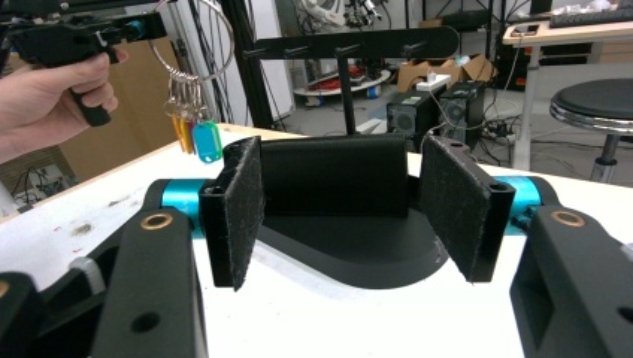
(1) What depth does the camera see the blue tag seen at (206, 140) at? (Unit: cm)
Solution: Roughly 38.1 centimeters from the viewpoint.
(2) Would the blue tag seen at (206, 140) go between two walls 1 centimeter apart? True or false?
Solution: False
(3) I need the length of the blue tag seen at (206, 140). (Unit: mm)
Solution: Maybe 47 millimeters.
